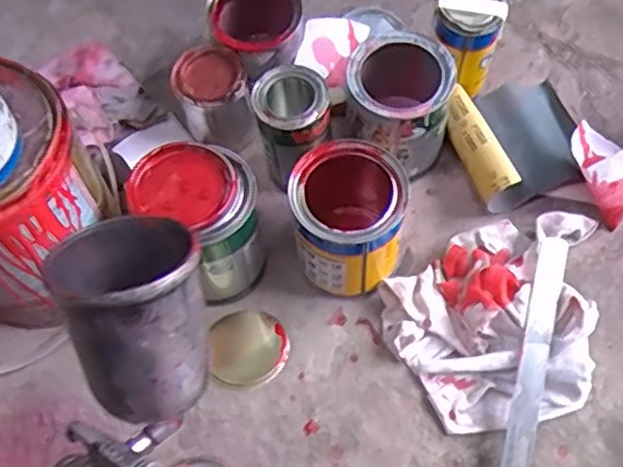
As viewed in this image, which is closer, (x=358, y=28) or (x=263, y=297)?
(x=263, y=297)

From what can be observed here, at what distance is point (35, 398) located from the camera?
2.033ft

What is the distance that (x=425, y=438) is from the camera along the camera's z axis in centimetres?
60.7

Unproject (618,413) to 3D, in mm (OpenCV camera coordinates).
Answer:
(284, 166, 611)

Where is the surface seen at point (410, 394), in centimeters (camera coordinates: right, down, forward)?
(9.1, 14.8, 62.0)

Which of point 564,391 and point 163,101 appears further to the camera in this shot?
point 163,101

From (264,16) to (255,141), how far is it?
131 mm

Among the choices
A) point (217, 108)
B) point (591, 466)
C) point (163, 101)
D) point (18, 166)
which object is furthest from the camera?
point (163, 101)

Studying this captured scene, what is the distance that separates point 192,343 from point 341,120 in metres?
0.412

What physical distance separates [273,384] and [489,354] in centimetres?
19.9

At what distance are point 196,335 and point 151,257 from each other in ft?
0.184

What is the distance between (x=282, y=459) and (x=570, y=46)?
0.583 m

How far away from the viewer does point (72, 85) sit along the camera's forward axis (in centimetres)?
71.4

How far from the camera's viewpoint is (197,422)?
0.617 metres

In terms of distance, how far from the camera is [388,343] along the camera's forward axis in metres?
0.647

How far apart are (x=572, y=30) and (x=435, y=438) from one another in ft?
1.715

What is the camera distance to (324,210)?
656 millimetres

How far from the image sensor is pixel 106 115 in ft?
2.350

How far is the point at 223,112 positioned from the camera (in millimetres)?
689

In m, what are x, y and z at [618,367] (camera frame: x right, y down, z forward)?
(0.293, 0.127, 0.631)

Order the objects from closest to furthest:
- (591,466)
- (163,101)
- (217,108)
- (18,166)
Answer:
(18,166) → (591,466) → (217,108) → (163,101)

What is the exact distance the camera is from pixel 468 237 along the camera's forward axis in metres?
0.673
